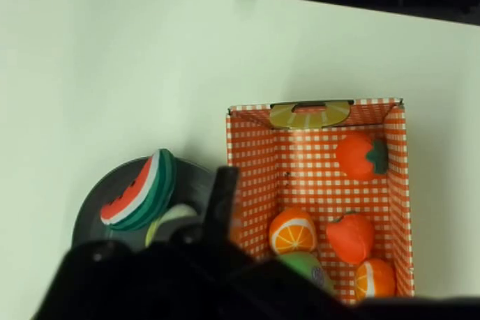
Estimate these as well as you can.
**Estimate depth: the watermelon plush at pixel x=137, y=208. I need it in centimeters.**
58.7 centimeters

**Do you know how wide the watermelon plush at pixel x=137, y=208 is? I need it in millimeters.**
50 millimeters

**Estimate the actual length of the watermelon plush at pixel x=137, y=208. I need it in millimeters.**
105 millimeters

